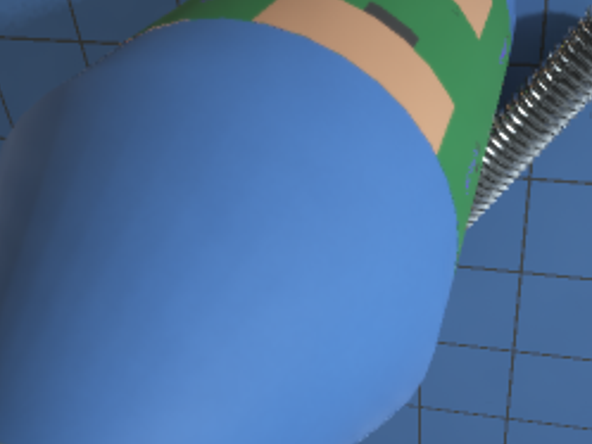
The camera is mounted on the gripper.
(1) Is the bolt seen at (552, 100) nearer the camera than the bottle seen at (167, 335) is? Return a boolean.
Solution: False
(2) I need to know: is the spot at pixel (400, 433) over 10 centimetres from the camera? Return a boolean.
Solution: True
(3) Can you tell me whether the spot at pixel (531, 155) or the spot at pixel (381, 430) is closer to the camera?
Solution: The spot at pixel (531, 155)
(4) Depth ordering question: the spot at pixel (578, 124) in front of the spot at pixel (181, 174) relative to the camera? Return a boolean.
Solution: False
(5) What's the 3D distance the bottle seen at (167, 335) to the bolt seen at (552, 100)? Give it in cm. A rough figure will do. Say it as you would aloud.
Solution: Thirteen centimetres
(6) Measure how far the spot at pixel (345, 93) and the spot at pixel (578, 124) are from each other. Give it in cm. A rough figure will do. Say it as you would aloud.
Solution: Twelve centimetres
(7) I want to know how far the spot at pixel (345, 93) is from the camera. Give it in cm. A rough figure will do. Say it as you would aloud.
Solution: Nine centimetres
